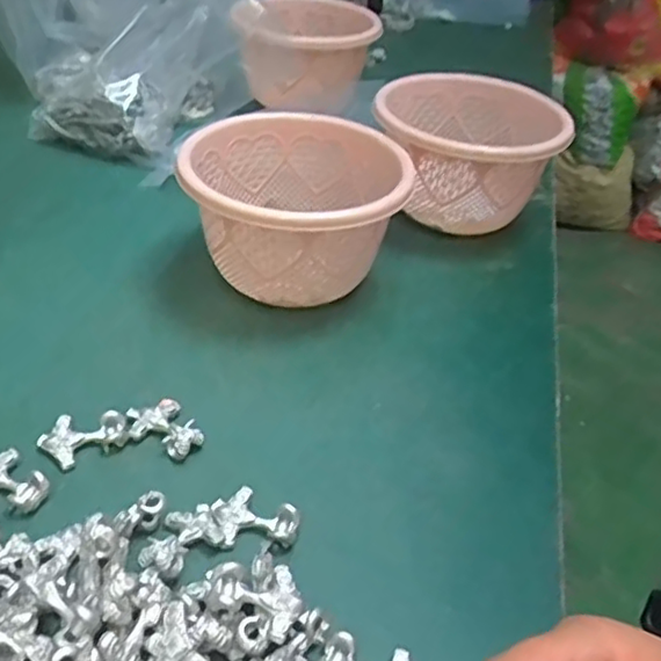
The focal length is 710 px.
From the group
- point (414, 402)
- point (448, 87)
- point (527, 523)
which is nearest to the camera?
point (527, 523)

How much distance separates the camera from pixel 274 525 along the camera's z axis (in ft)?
1.084

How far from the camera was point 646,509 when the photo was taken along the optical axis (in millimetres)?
1297

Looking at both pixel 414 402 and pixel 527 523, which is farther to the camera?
pixel 414 402

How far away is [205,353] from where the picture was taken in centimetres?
42.7

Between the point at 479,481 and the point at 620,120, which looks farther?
the point at 620,120

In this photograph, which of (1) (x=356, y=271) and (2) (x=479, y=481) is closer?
(2) (x=479, y=481)

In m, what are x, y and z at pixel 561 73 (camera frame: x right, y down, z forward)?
(0.613, -0.680, 1.871)

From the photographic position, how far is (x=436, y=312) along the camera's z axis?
0.483 metres

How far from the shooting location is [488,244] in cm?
57.4

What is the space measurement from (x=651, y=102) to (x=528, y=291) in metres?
2.380

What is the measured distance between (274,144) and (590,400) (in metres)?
1.228

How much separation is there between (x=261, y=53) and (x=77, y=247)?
0.882 feet

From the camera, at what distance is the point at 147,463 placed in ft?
1.184

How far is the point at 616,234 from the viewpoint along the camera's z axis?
7.752ft

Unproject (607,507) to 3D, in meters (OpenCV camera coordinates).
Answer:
(0.504, 0.322, 1.289)

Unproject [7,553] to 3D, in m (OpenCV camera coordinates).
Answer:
(-0.137, 0.095, 0.300)

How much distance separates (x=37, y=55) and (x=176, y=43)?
5.47 inches

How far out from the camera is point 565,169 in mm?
2068

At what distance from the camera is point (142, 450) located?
1.200 feet

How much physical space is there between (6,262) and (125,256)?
0.081 m

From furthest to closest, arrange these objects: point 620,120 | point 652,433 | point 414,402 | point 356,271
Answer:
point 620,120, point 652,433, point 356,271, point 414,402

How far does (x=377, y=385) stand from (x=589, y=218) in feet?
6.956
